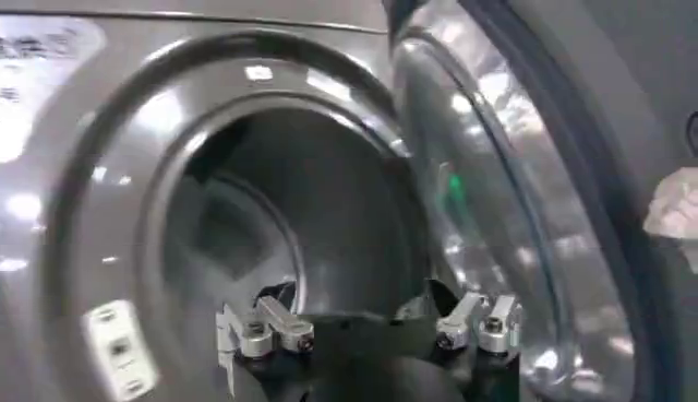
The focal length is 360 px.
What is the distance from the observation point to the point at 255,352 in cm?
11.7

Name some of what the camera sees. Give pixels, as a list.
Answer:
- door (491, 219)
- drum (252, 229)
